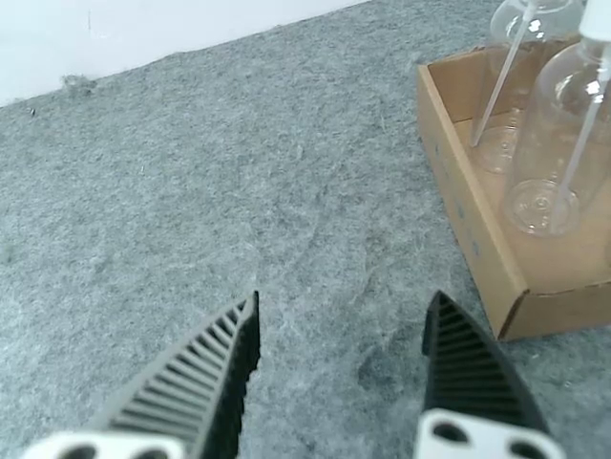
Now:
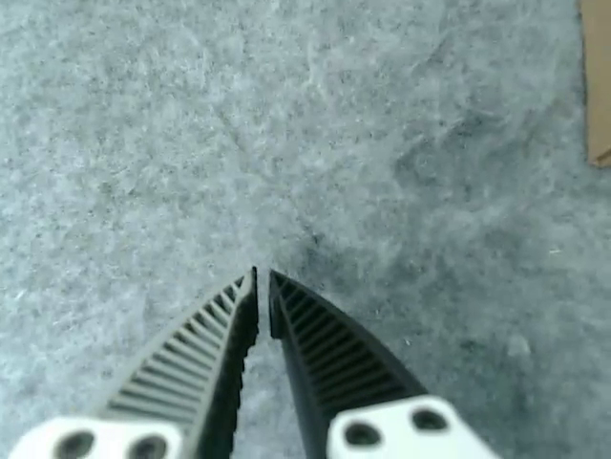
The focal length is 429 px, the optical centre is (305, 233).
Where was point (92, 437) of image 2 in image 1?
on the gripper
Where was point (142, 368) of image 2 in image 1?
on the gripper
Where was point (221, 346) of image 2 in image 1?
on the gripper
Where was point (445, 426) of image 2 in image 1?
on the gripper
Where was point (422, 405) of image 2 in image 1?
on the gripper
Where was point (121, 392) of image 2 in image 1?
on the gripper
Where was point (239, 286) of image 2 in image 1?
on the gripper
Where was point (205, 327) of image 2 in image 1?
on the gripper
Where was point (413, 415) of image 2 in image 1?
on the gripper
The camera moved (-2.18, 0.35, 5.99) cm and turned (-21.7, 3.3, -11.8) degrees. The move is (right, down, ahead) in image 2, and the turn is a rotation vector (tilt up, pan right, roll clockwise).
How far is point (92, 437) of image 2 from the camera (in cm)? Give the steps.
In image 1: it moves with the camera, so can't triangulate
Depth by eye ≈ 7.2 cm
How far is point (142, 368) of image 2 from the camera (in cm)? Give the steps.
In image 1: it moves with the camera, so can't triangulate
Depth by eye ≈ 9.2 cm
